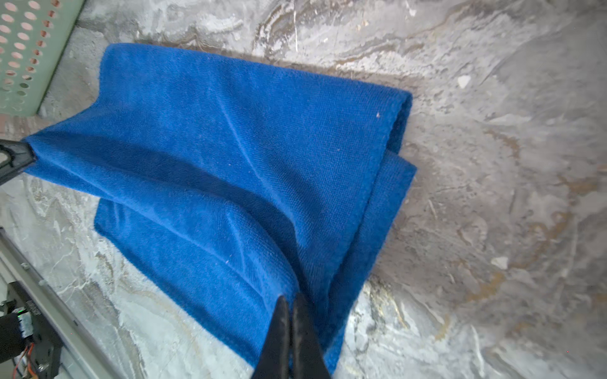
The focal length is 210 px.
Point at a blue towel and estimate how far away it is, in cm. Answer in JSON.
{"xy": [249, 177], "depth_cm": 14.9}
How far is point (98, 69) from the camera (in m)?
0.263
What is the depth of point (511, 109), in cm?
10.1
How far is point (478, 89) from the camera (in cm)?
10.6
